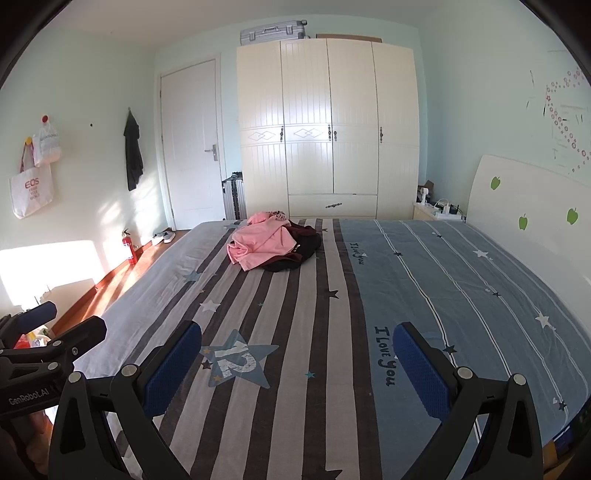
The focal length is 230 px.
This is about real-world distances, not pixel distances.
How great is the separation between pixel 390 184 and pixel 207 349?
1878 mm

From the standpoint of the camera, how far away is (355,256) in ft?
3.126

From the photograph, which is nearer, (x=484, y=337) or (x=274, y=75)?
(x=484, y=337)

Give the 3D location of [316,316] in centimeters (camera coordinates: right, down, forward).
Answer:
(6.0, 17.0, 63.8)

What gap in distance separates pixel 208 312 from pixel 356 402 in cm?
49.7

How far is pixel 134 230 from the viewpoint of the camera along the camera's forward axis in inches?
82.02

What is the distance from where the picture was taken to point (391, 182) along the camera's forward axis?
71.02 inches

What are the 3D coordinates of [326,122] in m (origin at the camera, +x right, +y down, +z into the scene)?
(0.250, -1.106, 1.628)

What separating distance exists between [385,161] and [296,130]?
0.795 metres

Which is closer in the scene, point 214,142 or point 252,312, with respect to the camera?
point 252,312

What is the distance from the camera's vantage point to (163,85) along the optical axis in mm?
1877

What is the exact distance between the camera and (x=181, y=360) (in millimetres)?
89

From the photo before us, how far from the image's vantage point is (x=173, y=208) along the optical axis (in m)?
2.660

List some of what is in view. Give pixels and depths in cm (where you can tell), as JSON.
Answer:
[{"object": "crumpled pink garment", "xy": [263, 243], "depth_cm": 94.7}, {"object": "fire extinguisher", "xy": [127, 246], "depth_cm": 190.0}, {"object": "striped bed", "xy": [332, 314], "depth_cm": 64.1}, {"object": "headboard", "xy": [532, 207]}]

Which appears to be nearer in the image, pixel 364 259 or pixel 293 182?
pixel 364 259

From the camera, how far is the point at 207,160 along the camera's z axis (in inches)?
91.85

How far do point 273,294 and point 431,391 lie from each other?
69.0 cm

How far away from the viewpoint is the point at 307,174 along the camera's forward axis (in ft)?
6.058
